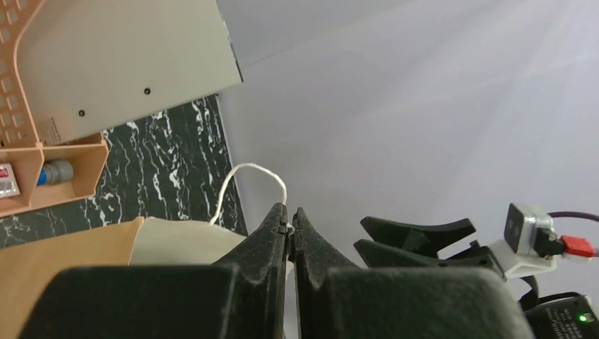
Tell me how far into the scene the spot at pixel (156,171) sits, measured from the camera. Give it in mm.
About 606 millimetres.

What distance is the spot at pixel (590,149) from the camera at? Give it in mm.
About 655 millimetres.

What depth does the camera see the spot at pixel (215,71) at? Give it in mm.
About 352 millimetres.

